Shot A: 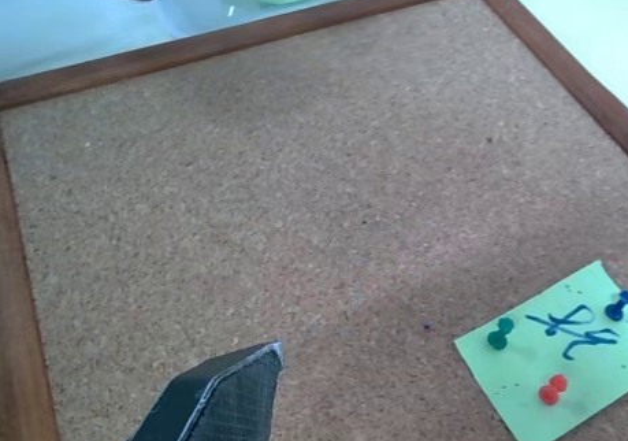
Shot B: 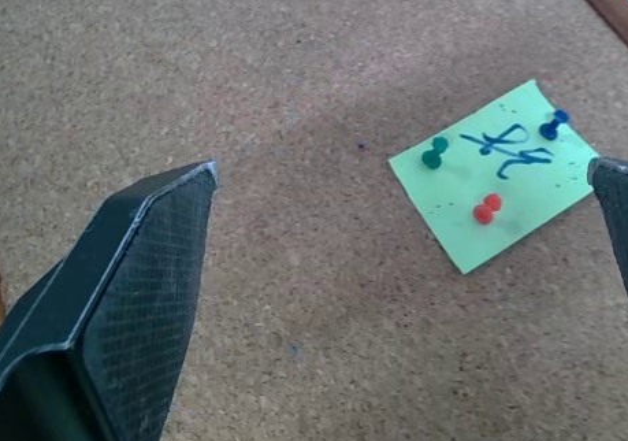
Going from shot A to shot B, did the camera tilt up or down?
Down.
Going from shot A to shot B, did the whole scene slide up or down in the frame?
Up.
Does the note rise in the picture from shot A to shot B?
Yes.
